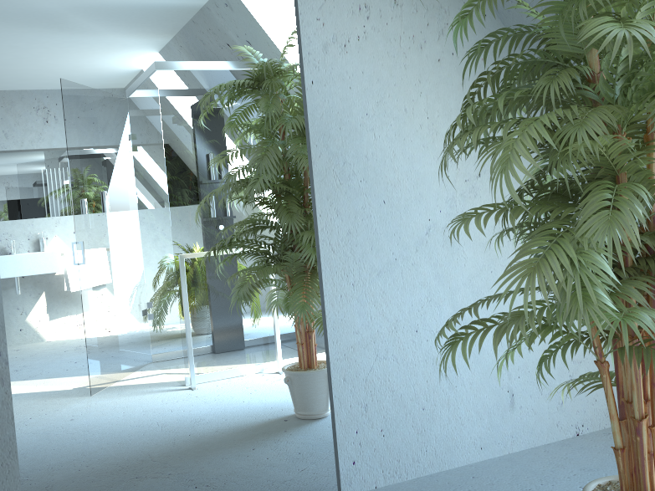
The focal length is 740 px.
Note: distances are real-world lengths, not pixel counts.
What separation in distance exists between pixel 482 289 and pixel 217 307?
1.11 m

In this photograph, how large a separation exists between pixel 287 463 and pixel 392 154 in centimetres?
122

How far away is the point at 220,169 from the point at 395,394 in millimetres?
1092

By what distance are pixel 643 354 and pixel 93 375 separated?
164 cm

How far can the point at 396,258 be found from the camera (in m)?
2.88

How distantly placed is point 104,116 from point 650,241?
1.67 meters

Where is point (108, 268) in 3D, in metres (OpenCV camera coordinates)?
(-0.72, 0.07, 2.42)

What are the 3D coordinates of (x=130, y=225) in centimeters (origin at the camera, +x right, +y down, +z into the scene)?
(-66, -7, 245)

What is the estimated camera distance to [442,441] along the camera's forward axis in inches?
117

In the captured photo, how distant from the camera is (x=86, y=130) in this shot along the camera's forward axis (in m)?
2.39

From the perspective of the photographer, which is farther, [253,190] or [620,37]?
[253,190]

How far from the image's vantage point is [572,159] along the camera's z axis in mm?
1753

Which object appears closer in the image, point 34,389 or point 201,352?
point 34,389

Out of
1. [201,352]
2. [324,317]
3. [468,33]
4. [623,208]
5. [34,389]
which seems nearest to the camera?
[623,208]

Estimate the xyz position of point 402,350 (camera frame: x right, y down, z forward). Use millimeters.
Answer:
(289, 403, 2892)

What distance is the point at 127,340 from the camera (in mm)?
2452

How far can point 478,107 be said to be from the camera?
75.9 inches

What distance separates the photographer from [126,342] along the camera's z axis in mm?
2451

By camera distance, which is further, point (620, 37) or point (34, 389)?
point (34, 389)

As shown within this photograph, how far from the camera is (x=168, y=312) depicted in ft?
8.24

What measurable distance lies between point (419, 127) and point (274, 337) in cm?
100

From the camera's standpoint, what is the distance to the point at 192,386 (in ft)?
8.37

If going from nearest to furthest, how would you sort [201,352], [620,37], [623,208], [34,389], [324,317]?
[620,37], [623,208], [34,389], [201,352], [324,317]
